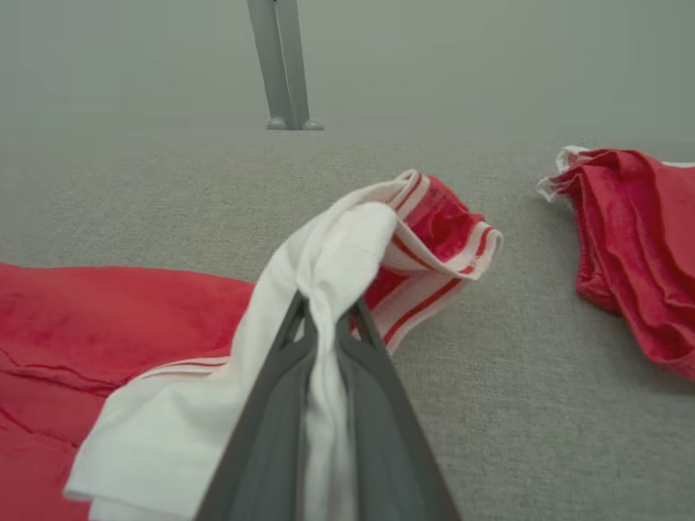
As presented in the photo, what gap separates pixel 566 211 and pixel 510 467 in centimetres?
17.5

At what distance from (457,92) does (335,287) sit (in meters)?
0.585

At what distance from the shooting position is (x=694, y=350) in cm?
15.2

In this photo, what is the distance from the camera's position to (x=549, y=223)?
0.823 feet

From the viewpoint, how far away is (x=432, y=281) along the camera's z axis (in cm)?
15.4

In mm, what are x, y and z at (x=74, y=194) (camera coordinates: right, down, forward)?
(-229, -56, 293)

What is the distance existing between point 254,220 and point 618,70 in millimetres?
567

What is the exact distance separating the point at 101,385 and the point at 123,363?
1.4cm

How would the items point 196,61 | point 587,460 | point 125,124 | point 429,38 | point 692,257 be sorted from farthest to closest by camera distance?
1. point 125,124
2. point 196,61
3. point 429,38
4. point 692,257
5. point 587,460

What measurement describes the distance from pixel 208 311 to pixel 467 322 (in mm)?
135

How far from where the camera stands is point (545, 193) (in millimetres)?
255

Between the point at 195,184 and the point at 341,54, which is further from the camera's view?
the point at 341,54

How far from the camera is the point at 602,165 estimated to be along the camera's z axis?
21.9 cm

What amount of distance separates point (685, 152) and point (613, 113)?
30.9 centimetres

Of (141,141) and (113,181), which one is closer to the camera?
(113,181)

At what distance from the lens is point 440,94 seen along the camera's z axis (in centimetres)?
59.5

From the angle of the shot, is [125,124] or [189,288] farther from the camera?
[125,124]

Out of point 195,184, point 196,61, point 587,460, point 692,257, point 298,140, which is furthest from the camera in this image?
point 196,61

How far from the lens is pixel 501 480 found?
149 millimetres

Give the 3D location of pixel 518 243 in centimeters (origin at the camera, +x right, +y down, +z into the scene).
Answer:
(10.5, -1.0, 23.8)

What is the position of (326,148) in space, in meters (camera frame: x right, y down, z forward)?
(-0.018, -0.100, 0.336)

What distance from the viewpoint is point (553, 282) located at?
215 millimetres

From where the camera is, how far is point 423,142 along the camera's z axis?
1.115ft
